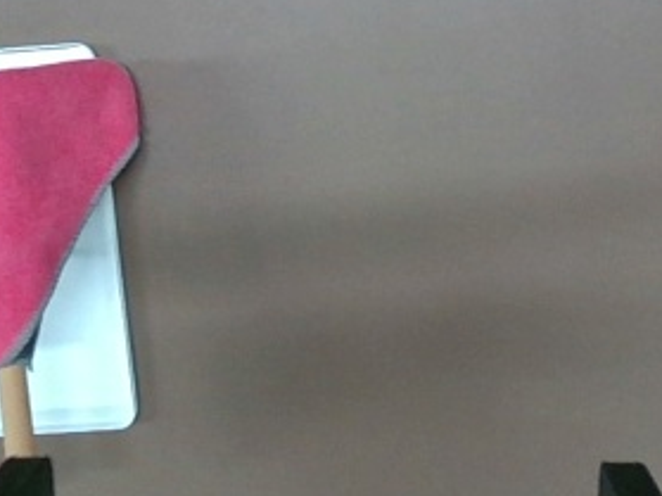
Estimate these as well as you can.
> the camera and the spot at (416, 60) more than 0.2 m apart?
Yes.
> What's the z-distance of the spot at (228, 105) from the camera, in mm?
546 mm.
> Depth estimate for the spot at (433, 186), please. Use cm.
54.7 cm.
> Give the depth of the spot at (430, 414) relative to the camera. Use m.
0.581 m.
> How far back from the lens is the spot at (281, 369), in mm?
582 mm.
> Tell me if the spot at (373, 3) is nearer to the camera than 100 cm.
Yes.
